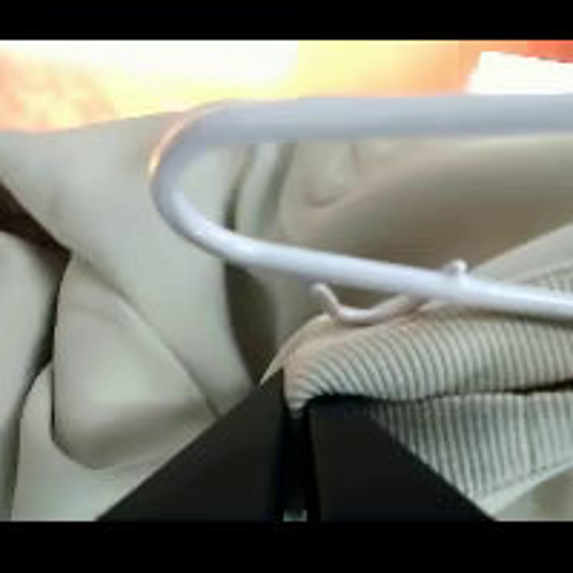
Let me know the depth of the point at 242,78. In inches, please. Roughly 15.5 inches.
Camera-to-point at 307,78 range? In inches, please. Roughly 16.3 inches.
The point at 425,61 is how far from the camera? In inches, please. Roughly 17.9 inches.
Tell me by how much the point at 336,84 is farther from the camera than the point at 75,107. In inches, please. Roughly 2.9 inches.
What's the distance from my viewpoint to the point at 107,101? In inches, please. Roughly 14.1 inches.
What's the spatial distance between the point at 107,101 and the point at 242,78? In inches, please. Roughly 3.1 inches.
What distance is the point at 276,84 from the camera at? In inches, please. Roughly 15.9 inches.
